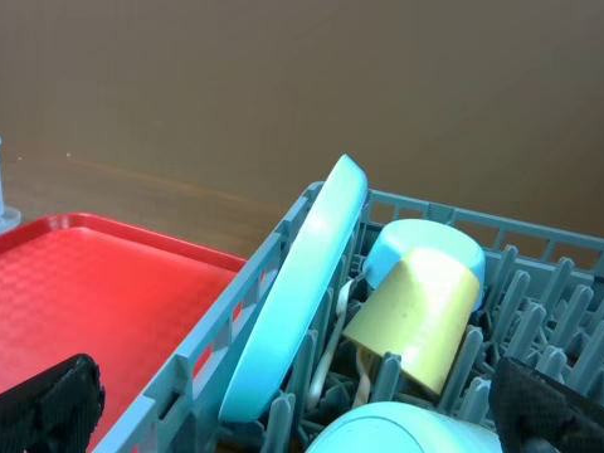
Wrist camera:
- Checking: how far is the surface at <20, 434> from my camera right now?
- 2.7 inches.
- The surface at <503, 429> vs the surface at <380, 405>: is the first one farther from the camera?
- No.
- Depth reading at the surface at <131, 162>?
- 28.0 inches.
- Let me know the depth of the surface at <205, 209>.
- 24.0 inches.
